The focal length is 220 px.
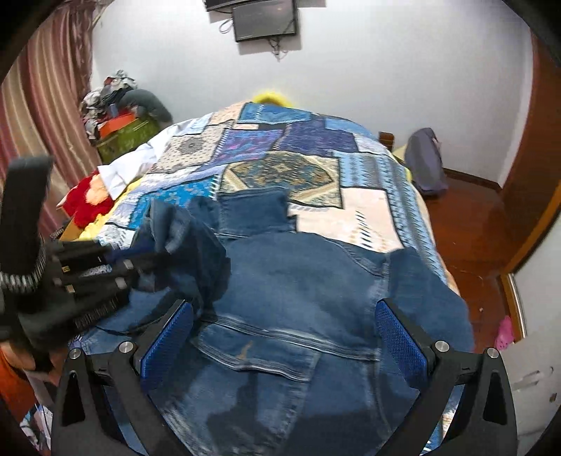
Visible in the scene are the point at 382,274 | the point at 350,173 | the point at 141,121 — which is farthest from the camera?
the point at 141,121

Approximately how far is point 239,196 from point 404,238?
0.279 metres

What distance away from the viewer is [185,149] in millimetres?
639

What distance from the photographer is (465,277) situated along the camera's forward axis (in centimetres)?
79.9

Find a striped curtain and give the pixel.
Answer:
(42, 105)

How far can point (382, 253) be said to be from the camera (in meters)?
0.245

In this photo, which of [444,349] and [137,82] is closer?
[444,349]

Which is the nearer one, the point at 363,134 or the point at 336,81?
the point at 363,134

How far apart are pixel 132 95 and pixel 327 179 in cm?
170.6

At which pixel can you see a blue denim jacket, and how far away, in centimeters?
(298, 281), 25.3 centimeters

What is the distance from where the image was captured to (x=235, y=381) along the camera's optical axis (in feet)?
0.558

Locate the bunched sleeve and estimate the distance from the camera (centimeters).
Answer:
(189, 245), 19.6 centimeters

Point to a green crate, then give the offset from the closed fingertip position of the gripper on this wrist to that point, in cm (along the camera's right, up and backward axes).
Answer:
[123, 136], offset (-119.6, 78.4, -101.6)

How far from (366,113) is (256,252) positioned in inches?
56.28

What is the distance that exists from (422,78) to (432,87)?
0.326 feet

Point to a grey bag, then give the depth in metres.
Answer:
[426,165], 1.130 metres

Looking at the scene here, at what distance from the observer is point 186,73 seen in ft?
3.811

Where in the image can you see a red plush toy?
(84, 200)

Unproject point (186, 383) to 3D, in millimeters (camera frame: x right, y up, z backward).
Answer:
(-97, -146, -161)

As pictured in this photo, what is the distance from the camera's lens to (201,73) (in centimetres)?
116.2

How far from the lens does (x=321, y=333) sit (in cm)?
20.7

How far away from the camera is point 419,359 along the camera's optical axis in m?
0.060

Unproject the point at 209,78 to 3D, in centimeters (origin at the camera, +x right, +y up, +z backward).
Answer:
(-53.9, 116.5, -119.7)
